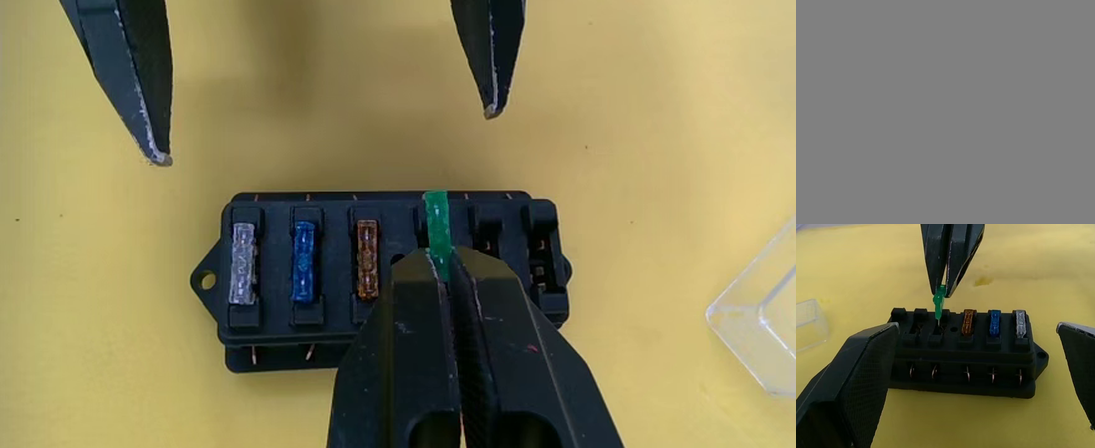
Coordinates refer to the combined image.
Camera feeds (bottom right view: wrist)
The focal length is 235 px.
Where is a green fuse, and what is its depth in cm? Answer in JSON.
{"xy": [939, 304], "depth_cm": 12.4}
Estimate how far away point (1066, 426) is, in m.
0.117
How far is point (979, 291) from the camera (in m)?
0.225
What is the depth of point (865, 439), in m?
0.067
